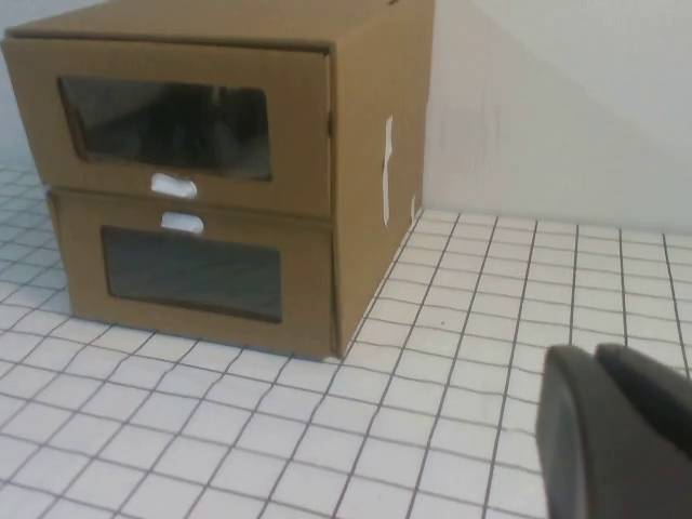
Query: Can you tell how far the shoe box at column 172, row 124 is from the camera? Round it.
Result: 20 in.
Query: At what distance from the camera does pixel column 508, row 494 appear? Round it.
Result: 18 in.
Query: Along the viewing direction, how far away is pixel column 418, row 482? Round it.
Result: 18 in.
